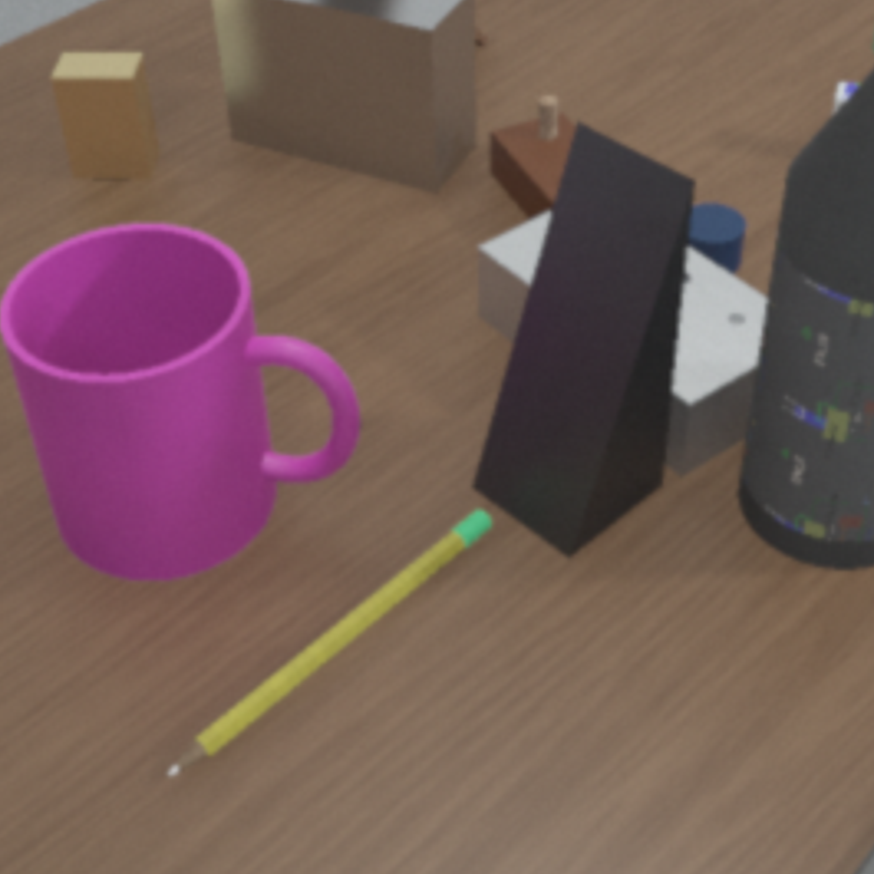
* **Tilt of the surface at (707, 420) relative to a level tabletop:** 90 deg
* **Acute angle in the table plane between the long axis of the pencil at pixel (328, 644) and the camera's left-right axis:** 47 deg
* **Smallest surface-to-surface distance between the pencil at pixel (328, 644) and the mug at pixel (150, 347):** 4.2 cm
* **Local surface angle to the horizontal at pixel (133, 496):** 90 deg
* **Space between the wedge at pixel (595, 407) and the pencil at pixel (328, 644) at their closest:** 1.0 cm
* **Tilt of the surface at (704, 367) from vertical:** 90 deg
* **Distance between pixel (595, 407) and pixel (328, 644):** 12.2 cm
